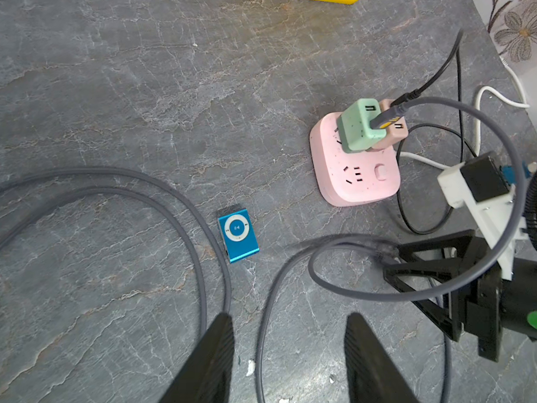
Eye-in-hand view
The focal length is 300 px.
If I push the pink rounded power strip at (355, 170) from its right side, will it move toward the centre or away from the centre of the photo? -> toward the centre
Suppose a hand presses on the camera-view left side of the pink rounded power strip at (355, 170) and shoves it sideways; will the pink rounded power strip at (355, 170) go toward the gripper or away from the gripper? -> away from the gripper
